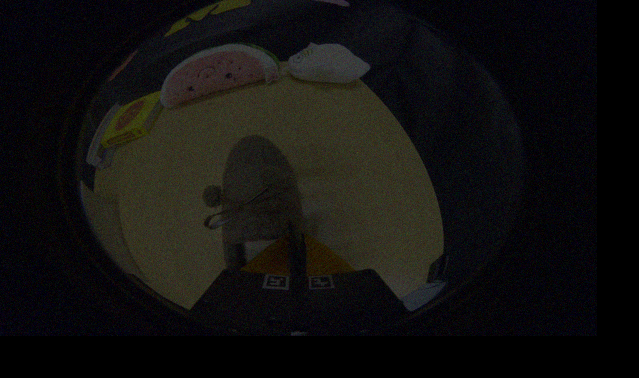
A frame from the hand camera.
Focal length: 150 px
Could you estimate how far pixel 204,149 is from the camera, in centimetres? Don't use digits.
twenty-one centimetres
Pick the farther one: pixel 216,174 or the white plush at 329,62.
the white plush at 329,62
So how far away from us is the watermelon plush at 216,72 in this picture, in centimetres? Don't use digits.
twenty-one centimetres
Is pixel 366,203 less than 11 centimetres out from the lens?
no
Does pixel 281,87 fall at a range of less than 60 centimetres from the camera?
yes
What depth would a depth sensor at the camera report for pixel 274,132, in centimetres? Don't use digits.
twenty-four centimetres
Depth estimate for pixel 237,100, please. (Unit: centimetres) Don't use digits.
twenty-eight centimetres
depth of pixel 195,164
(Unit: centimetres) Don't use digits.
twenty centimetres
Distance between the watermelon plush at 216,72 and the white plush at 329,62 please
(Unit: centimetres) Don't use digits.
twenty-four centimetres
